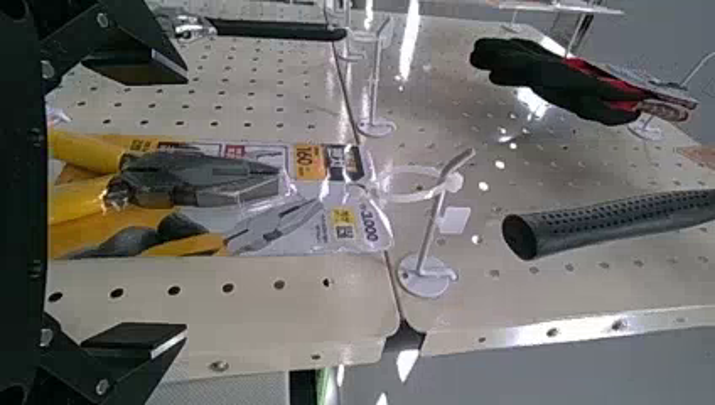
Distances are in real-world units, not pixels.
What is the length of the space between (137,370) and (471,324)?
17.1cm

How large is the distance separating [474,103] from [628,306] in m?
0.263

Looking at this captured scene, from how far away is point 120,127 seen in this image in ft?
1.002

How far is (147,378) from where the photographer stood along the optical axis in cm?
10.5

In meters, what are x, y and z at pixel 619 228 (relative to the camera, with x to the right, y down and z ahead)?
(0.126, 0.012, 0.176)

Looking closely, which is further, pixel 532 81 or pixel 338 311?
pixel 532 81

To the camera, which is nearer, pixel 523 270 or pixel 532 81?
pixel 523 270

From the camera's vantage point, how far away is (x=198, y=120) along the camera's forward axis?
1.071 ft

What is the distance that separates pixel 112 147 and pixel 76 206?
3.0cm

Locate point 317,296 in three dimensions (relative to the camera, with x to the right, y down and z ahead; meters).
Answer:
(-0.024, 0.054, 0.214)

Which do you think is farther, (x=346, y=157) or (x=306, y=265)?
(x=306, y=265)

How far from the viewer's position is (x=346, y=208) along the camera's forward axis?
0.160 meters

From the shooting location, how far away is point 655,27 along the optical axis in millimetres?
1233

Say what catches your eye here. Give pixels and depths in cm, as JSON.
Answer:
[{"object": "pliers", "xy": [169, 194], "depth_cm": 14.0}]

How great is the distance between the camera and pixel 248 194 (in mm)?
149

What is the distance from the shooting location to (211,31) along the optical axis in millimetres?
261

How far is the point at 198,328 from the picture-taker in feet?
0.626

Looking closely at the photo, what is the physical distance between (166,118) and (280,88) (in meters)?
0.120
